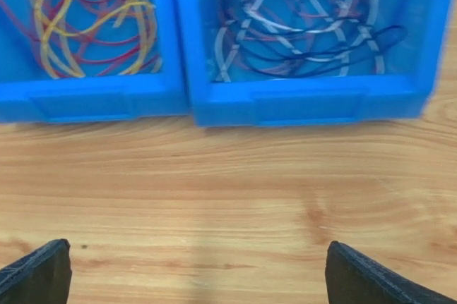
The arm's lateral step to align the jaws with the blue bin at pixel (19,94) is 12.8 centimetres to the left.
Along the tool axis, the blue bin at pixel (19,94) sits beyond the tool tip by 18.0 centimetres.
